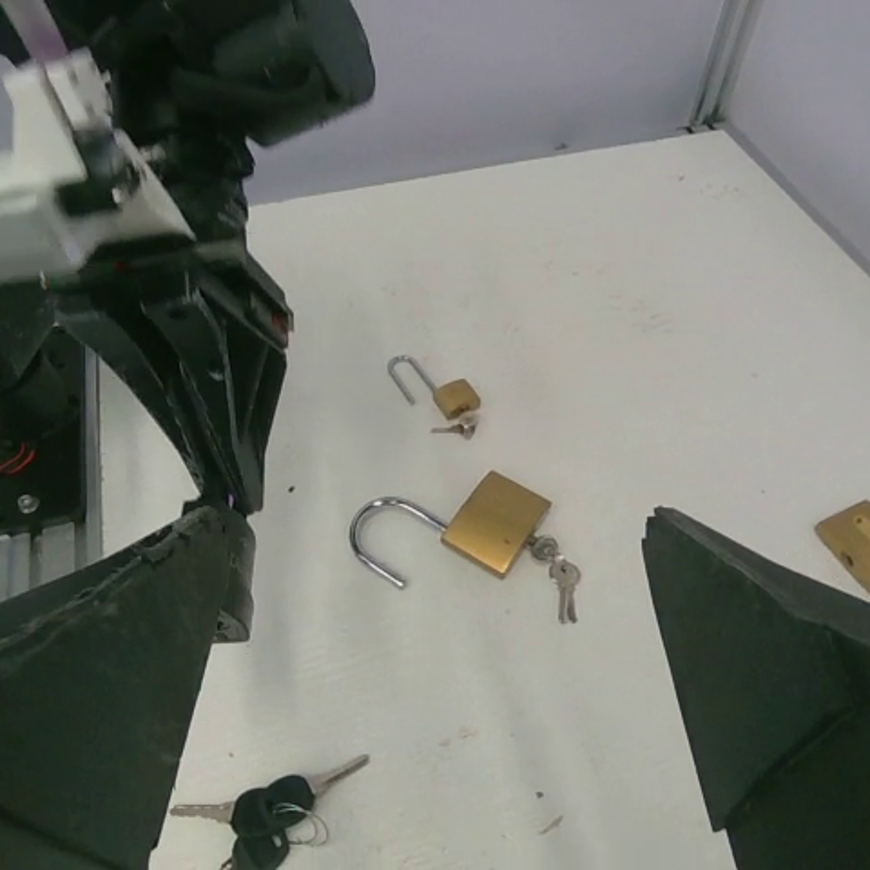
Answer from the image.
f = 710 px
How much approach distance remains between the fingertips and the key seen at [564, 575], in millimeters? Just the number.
150
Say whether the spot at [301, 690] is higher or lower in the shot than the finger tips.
lower
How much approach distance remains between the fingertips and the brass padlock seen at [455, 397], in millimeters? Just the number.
295
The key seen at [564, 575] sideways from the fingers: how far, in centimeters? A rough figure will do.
right by 8
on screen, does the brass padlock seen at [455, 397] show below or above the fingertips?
above
